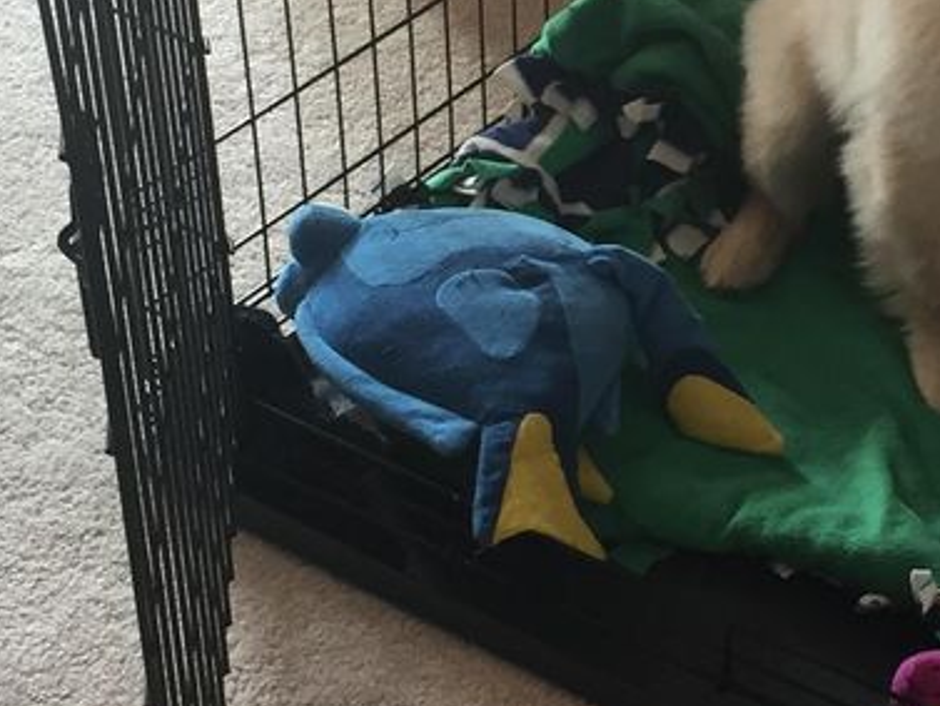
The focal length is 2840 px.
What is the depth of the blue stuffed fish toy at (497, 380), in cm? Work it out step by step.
Edges: (289, 233), (603, 547)
Real size: about 33.1 cm
Size in pixels = sqrt((603 - 289)^2 + (547 - 233)^2) = 444 px
Depth = focal length * real size / size in pixels = 2840 * 33.1 / 444 = 211.7 cm
